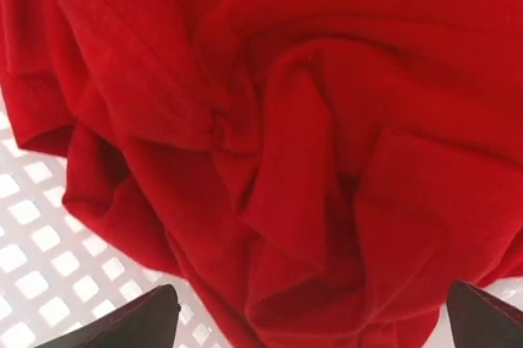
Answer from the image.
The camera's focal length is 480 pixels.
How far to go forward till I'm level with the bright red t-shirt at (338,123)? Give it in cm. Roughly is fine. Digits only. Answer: 3
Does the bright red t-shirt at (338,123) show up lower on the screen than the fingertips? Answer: no
